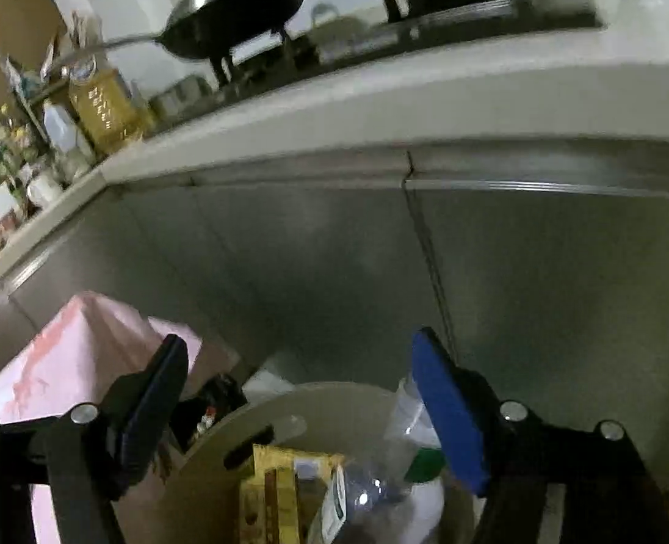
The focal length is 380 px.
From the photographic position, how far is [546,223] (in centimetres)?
21.3

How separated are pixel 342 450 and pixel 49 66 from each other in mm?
1291

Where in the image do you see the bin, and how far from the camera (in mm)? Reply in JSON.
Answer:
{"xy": [228, 486], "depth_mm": 259}

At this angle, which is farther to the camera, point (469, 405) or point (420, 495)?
point (420, 495)

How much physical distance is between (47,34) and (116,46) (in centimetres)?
100.4

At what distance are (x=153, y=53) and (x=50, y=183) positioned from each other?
0.526m

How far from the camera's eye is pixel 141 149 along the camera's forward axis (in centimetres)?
56.2

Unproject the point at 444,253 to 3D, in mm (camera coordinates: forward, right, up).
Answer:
(290, 88, 14)

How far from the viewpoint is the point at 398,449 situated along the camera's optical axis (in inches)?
6.86

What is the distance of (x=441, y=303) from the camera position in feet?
1.101

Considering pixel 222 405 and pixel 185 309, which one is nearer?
pixel 222 405

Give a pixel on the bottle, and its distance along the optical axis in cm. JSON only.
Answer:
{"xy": [356, 504], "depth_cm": 17.2}

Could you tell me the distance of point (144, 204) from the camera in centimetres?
69.4

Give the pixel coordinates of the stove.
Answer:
(448,3)

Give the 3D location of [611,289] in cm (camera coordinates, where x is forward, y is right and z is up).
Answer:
(20.7, 19.3, -1.6)

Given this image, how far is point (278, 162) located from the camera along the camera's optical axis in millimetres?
354

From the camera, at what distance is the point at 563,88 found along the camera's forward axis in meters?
0.142

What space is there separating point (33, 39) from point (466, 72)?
153.6 centimetres

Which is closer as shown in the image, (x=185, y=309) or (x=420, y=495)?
(x=420, y=495)

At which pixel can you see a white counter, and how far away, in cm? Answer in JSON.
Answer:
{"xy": [417, 101], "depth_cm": 19.9}

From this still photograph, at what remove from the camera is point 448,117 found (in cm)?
19.5

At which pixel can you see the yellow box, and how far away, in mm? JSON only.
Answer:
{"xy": [268, 541], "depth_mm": 209}
